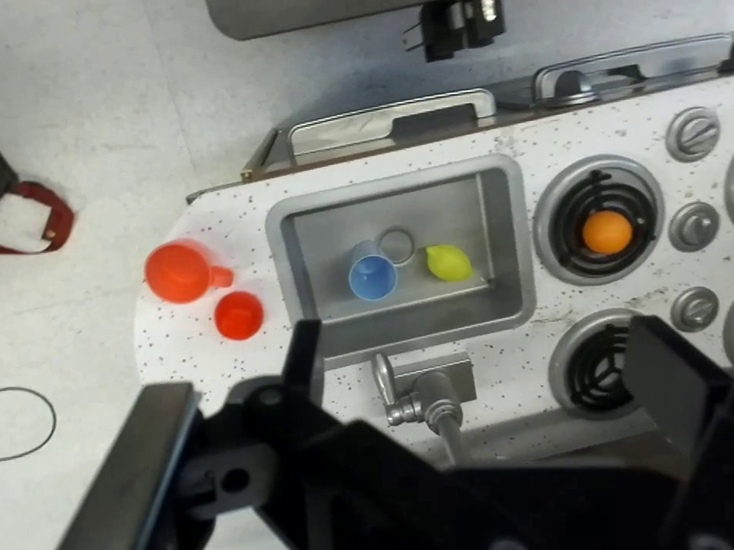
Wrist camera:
Operator: Which of the yellow lemon or the orange ball would come nearer the other if slid leftward in the camera's view?
Robot: The orange ball
Operator: With pixel rows counted downward from the top edge, which has the smaller row number, the narrower orange-red cup or the orange ball?
Robot: The orange ball
Operator: If objects are stored in an array ordered by image column, with index 0 at the left, which gets index 0: the orange ball or the yellow lemon?
Robot: The yellow lemon
Operator: Which image half, right or left, should the arm drop a lid in so it shares a side with the part of the grey sink at (522,230)?
Robot: Right
